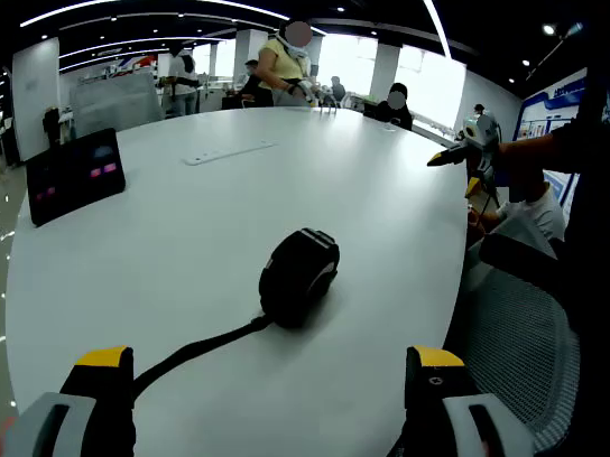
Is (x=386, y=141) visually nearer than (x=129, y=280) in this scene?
No

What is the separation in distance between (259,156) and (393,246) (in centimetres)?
42.0

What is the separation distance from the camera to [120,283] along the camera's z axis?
22.0 centimetres

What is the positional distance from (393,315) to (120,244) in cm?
39.1

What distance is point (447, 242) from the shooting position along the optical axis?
1.438 ft

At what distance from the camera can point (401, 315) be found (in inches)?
10.78

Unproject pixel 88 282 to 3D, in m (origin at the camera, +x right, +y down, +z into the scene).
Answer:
(-0.278, 0.067, 0.203)

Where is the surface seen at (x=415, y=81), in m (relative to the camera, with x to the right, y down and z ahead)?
(2.715, -3.493, 4.387)

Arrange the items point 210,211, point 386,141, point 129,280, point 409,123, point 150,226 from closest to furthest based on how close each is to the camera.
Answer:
point 129,280 < point 150,226 < point 210,211 < point 386,141 < point 409,123

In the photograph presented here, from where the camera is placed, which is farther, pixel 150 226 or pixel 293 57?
pixel 293 57

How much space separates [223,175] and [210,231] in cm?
20.2

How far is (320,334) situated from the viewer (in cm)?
23.3

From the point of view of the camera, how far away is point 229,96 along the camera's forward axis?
300.9 centimetres

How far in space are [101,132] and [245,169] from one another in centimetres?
34.9

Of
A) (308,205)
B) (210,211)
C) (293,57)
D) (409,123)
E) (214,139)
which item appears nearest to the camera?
(210,211)

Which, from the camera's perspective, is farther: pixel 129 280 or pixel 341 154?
pixel 341 154

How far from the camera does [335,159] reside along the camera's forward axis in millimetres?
690

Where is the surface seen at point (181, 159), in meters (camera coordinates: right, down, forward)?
(-0.313, -0.183, 0.532)

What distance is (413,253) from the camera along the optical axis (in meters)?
0.380

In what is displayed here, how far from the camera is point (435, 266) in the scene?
0.366 m

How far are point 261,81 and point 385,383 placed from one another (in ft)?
5.949

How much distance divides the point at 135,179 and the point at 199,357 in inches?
17.19

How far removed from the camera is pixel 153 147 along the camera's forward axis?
23.55 inches
